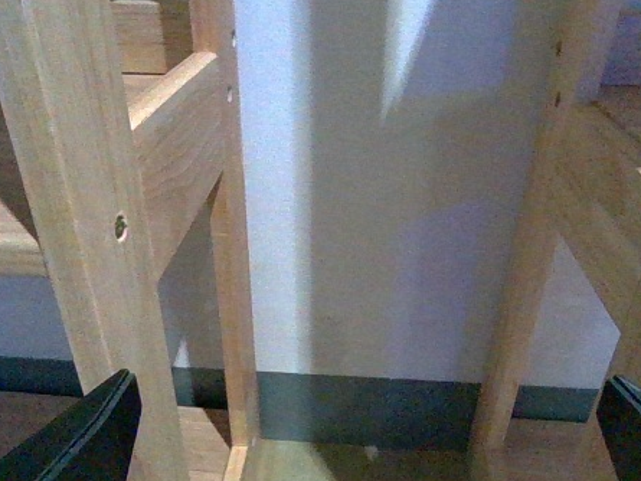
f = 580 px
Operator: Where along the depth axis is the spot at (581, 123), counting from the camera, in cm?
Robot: ~40.2 cm
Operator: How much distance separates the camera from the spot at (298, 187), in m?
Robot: ~0.531 m
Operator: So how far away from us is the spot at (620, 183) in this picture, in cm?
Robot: ~34.6 cm
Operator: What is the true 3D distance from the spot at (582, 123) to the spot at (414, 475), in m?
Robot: ~0.460 m
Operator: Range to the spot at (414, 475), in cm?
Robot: ~67.4 cm
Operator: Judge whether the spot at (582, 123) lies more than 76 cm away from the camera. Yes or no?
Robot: no
